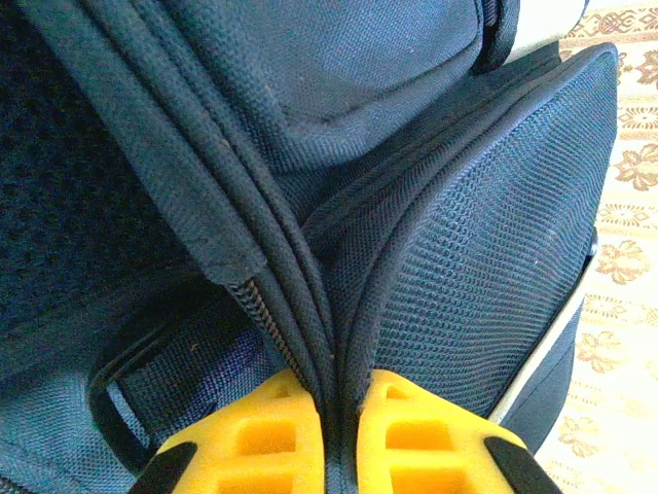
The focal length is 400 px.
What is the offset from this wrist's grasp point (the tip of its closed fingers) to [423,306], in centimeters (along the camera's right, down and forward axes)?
(2.2, -1.9, 1.4)

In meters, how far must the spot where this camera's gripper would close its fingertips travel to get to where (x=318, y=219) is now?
0.045

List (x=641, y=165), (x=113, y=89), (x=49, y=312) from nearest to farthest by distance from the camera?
1. (x=113, y=89)
2. (x=49, y=312)
3. (x=641, y=165)

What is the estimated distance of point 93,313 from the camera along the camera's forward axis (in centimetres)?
9.2

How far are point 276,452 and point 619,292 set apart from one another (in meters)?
0.685

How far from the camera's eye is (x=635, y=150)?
22.63 inches

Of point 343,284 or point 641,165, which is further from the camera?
point 641,165

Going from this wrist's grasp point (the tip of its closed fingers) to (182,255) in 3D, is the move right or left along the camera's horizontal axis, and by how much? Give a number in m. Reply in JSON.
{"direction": "left", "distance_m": 0.039}

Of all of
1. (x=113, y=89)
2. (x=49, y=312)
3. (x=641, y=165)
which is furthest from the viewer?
(x=641, y=165)

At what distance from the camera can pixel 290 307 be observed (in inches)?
3.06

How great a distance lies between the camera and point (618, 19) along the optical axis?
1.922ft

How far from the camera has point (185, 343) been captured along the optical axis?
100 millimetres

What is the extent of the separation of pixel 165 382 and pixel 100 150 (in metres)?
0.056

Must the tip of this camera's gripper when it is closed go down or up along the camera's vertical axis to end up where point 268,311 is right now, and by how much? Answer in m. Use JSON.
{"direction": "up", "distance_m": 0.022}

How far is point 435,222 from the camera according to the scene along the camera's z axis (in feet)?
0.342

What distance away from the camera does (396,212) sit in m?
0.103

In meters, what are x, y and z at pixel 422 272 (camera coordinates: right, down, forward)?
(0.023, 0.006, 0.104)

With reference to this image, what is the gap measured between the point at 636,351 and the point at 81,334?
0.709 metres

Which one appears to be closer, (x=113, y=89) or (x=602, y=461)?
(x=113, y=89)

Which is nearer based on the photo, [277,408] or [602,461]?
[277,408]

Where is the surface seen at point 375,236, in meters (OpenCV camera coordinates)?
(0.011, -0.003, 0.099)

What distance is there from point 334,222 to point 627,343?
0.660 meters

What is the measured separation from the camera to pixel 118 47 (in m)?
0.060

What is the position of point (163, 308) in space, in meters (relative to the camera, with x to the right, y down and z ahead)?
(-0.043, 0.016, 0.103)

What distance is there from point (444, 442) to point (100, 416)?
80 millimetres

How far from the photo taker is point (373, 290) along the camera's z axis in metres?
0.090
